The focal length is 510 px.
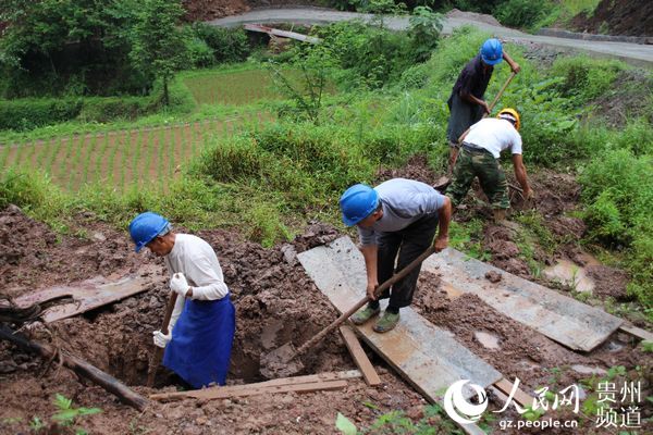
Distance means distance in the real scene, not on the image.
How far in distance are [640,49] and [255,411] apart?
11825mm

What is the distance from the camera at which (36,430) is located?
2748 millimetres

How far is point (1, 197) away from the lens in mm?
6008

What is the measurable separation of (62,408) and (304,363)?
5.97ft

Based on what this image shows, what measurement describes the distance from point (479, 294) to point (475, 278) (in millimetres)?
255

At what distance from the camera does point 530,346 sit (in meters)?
4.01

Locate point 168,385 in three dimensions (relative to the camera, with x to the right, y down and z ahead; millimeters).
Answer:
(-1356, 1440, 4402)

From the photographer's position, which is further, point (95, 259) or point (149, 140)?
point (149, 140)

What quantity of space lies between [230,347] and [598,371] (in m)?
2.75

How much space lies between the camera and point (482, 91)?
20.7ft

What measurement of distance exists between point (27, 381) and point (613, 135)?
7369 millimetres

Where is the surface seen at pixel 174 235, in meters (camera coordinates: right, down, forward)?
(-1.03, 0.12, 3.50)

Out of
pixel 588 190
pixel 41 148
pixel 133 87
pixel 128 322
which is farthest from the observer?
pixel 133 87

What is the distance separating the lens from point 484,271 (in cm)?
504

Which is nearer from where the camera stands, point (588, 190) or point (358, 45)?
point (588, 190)

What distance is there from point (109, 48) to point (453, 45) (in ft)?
41.1

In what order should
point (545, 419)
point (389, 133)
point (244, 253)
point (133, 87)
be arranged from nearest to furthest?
point (545, 419) → point (244, 253) → point (389, 133) → point (133, 87)

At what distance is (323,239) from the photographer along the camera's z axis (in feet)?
17.4

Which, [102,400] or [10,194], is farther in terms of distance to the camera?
[10,194]

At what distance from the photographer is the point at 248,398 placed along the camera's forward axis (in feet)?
11.5

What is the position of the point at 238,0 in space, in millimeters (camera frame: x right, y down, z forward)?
(-4144, -10269, 24312)

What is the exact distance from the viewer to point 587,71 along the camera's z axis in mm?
9148

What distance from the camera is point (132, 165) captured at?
35.7ft
